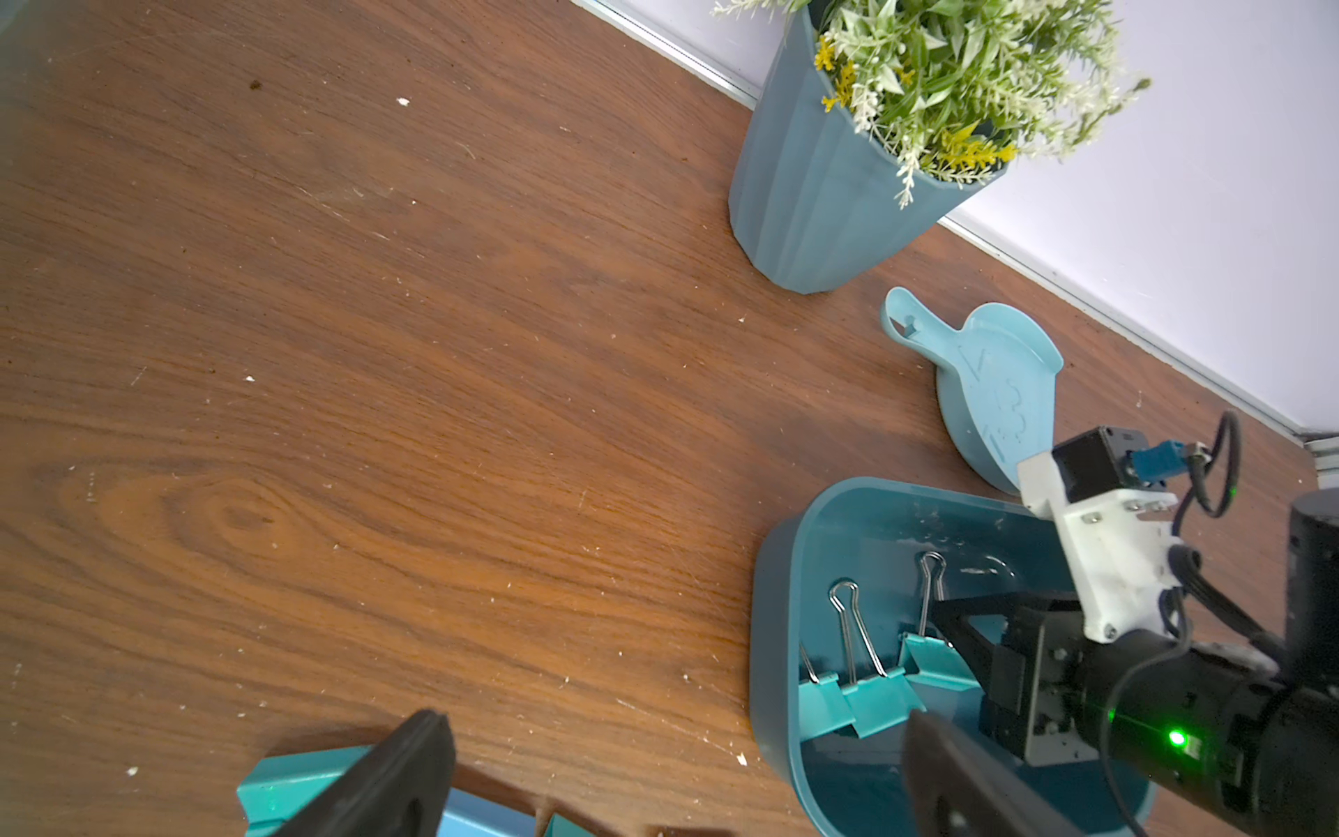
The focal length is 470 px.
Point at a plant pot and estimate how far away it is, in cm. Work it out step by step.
Position in the image: (820, 222)
Endpoints: (759, 100), (895, 253)
Apparent span = sqrt((895 - 759)^2 + (253 - 100)^2) = 205 px
Actual span: about 11.5 cm
Distance = focal length * actual span / apparent span = 470 * 11.5 / 205 = 26.4 cm
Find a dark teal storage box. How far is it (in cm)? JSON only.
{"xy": [872, 521], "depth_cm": 29.9}
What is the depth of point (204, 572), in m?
0.21
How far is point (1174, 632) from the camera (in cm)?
21.7
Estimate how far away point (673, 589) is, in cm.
27.2
